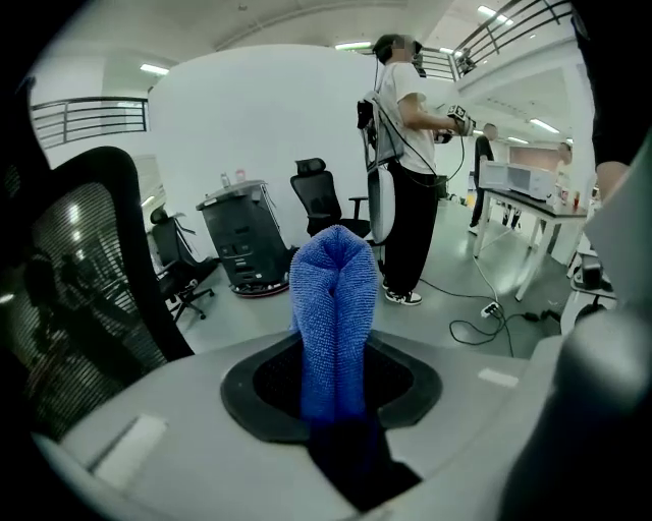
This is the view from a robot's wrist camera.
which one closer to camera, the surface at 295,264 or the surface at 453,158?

surface at 295,264

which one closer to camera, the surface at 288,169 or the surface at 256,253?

surface at 256,253

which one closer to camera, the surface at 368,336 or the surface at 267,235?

surface at 368,336

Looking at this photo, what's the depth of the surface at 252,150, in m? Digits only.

1.41

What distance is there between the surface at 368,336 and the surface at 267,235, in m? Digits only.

1.39

